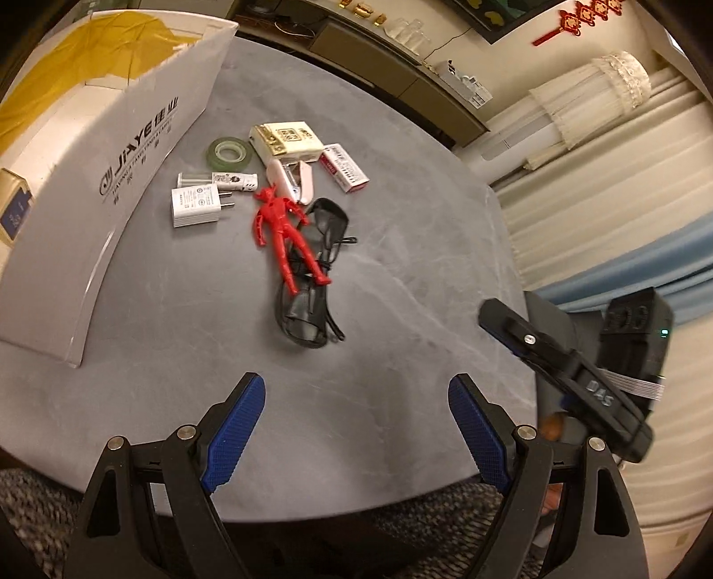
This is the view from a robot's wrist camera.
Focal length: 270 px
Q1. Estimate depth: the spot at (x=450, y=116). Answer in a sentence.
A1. The depth of the spot at (x=450, y=116) is 1.30 m.

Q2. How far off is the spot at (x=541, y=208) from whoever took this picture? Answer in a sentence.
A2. Judging by eye, the spot at (x=541, y=208) is 1.49 m from the camera.

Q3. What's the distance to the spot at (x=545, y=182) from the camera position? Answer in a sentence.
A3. Seen from the camera, the spot at (x=545, y=182) lies at a depth of 1.45 m.

